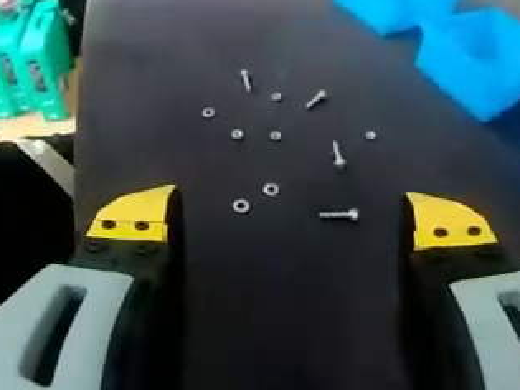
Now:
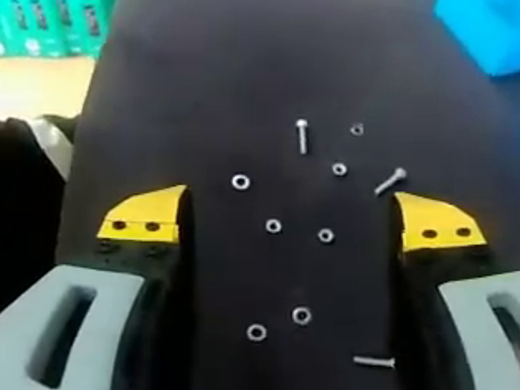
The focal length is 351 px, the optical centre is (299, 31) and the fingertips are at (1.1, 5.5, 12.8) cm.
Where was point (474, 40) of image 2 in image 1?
[367, 12]
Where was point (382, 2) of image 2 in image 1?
out of view
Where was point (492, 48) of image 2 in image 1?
[382, 15]
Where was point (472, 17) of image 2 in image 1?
out of view
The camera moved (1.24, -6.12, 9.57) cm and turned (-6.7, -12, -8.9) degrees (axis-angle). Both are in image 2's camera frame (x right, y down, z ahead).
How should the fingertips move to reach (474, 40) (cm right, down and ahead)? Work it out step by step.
Same point in image 1: (367, 12)
Lens distortion: significant, but it mostly cancels in the depth
Without the rotation = (367, 12) rotated by (6.7, 12, 8.9) degrees = (455, -15)
Disparity in y = -15 - 40 = -55 px
Pixels from centre = -15 - 31 = -46 px
Depth = (focal length · move down - pixels from centre · move ahead) / disparity = (351 · (-6.12) - (-46) · 9.57) / (-55) = (-2148.12 - (-440.22)) / (-55) = -1707.9 / (-55) = 31.1 cm
Right of the camera ≈ 17.0 cm
Down from the camera ≈ 0.9 cm
From the fingertips = (right, down, depth) - fingertips = (17.0, 0.9, 31.1) - (1.1, 5.5, 12.8) = (15.9, -4.6, 18.3) cm
Is that point where the fingertips would close? no
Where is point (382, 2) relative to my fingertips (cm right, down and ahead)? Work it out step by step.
Same point in image 1: out of view, so can't triangulate
Depth by eye ≈ 36.9 cm
Right of the camera = (x - centre x) · depth / focal length = (382 - 299) · 36.9 / 351 = 8.7 cm
Down from the camera = (y - centre y) · depth / focal length = (2 - 31) · 36.9 / 351 = -3.0 cm
From the fingertips = (right, down, depth) - fingertips = (8.7, -3.0, 36.9) - (1.1, 5.5, 12.8) = (7.6, -8.5, 24.1) cm
Is that point where the fingertips would close? no
